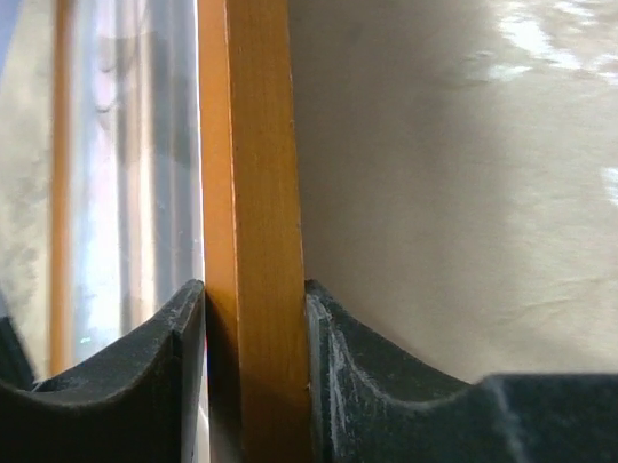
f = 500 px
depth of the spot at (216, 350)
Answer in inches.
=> 5.0 in
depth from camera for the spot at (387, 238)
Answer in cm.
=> 22.1 cm
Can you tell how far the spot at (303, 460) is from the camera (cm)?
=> 12.2 cm
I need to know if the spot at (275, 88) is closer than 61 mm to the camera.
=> No
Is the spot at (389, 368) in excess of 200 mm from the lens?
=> No
